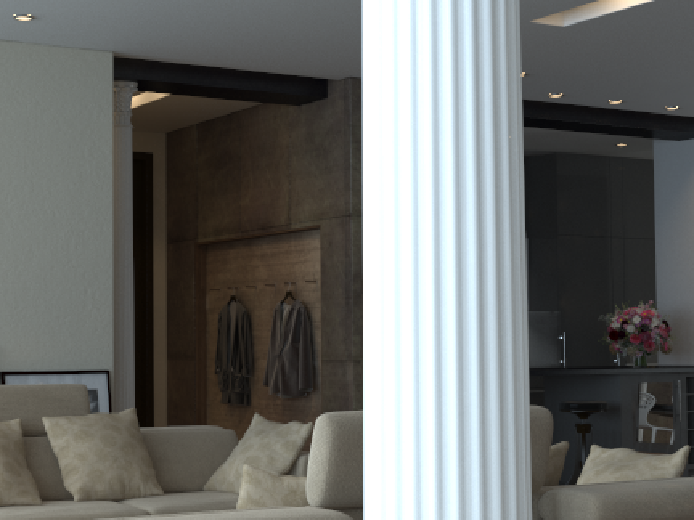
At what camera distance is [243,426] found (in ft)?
37.0

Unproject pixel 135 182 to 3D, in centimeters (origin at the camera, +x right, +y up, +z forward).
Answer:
(-183, 68, 1228)

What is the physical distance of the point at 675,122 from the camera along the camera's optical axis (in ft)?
39.4

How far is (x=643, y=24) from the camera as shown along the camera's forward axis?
8465mm

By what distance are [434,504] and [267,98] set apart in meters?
8.86

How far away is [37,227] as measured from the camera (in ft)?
28.3

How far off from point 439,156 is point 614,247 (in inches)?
514

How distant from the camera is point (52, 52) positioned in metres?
8.73

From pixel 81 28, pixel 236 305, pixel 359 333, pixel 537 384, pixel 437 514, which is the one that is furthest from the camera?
pixel 537 384

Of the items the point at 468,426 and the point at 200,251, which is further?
the point at 200,251

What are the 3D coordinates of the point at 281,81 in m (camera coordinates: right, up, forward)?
(-0.46, 1.25, 9.96)

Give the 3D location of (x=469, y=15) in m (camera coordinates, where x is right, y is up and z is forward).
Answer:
(0.12, 0.25, 1.46)

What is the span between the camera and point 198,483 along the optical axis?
23.7 ft

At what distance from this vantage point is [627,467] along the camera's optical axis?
16.5 feet

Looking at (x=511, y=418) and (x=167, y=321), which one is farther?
(x=167, y=321)

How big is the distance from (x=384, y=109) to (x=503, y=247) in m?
0.19

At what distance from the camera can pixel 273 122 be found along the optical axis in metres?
10.8

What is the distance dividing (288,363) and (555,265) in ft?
14.0

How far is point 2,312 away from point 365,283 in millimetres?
7252

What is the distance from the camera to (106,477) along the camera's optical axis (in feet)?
22.4

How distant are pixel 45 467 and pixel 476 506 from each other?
5.69 meters

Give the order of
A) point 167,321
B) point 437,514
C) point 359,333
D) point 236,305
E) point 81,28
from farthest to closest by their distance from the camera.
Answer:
1. point 167,321
2. point 236,305
3. point 359,333
4. point 81,28
5. point 437,514

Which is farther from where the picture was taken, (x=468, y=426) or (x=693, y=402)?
(x=693, y=402)
